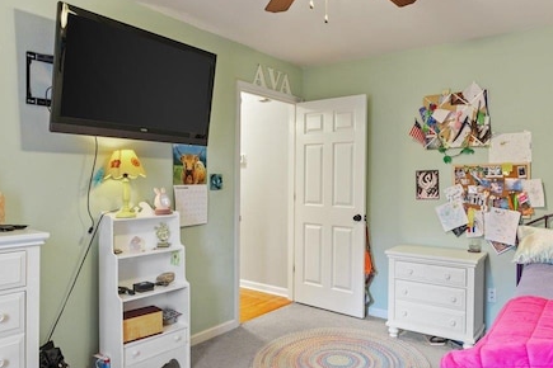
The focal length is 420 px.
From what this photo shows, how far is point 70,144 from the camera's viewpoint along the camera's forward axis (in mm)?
2568

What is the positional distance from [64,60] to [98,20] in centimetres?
28

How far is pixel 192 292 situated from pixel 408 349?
1.67 metres

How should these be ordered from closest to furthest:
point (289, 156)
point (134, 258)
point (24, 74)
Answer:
point (24, 74) → point (134, 258) → point (289, 156)

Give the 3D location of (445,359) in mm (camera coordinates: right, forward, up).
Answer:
(524, 1246, -544)

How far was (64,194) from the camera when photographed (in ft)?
8.35

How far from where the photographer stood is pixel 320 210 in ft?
13.0

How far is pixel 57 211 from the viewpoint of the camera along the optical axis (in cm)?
252

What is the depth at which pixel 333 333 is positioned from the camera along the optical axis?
132 inches

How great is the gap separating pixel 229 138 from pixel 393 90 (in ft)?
4.97

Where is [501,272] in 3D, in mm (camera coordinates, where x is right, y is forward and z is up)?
(1745, 3076, -686)

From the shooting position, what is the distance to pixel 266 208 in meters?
4.69

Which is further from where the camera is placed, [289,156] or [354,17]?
[289,156]

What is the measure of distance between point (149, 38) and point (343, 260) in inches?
96.2

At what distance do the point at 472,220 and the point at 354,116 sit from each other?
135 cm

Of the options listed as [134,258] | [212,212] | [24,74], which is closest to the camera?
[24,74]

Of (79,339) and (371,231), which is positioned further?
(371,231)

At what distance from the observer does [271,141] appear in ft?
15.1

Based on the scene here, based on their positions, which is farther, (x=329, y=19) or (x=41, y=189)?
(x=329, y=19)

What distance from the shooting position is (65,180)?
2.55m

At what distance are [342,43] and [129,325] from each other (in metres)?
2.60

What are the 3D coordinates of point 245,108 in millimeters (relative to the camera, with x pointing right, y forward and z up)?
(-331, 4805, 860)

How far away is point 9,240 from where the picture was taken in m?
1.92
